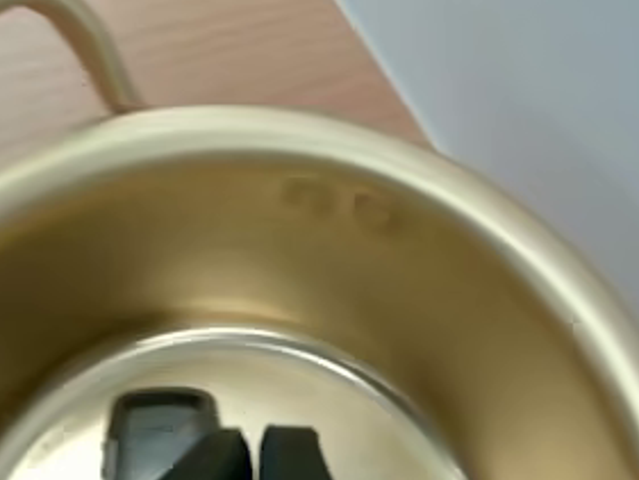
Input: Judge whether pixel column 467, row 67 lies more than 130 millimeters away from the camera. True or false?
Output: True
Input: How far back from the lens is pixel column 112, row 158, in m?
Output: Maybe 0.180 meters.
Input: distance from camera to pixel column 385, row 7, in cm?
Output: It's roughly 26.5 centimeters from the lens.
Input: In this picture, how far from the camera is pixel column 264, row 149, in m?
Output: Pixel column 264, row 149 sits about 0.186 meters away.
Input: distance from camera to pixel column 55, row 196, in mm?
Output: Maybe 178 millimeters.
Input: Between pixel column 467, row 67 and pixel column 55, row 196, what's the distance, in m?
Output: Close to 0.118 meters.
